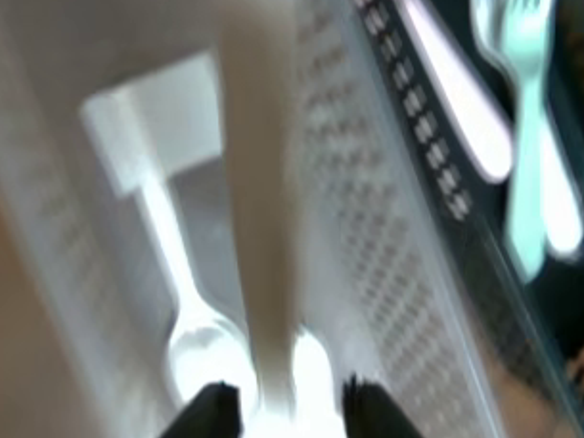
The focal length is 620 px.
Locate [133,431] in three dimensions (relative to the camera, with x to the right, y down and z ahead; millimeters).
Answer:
(-74, 99, 292)

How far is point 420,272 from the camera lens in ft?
0.77

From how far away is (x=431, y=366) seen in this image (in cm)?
26.2

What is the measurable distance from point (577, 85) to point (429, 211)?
15.0 cm

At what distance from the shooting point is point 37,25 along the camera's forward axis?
0.26 metres

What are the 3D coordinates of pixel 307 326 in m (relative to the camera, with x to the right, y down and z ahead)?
(0.007, 0.052, 0.306)

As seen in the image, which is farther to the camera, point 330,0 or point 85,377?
point 85,377

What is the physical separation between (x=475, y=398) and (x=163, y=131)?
0.17 metres

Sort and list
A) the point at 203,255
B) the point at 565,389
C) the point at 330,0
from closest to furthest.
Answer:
the point at 330,0 < the point at 565,389 < the point at 203,255

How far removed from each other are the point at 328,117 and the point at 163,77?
80 millimetres

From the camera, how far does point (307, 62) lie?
0.25 metres

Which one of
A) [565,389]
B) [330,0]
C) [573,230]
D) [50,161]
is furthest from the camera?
[573,230]

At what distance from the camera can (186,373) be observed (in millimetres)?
296

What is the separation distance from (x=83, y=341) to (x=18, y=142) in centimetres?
9.3

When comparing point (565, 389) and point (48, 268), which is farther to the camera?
point (48, 268)

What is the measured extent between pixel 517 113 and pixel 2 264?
25.5cm

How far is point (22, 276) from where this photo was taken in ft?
0.90

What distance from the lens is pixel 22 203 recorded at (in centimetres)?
26.9

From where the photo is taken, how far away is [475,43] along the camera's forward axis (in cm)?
31.3

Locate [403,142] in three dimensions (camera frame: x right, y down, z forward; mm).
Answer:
(39, -27, 221)

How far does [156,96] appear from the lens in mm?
277

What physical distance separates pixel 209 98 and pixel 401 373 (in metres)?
0.16
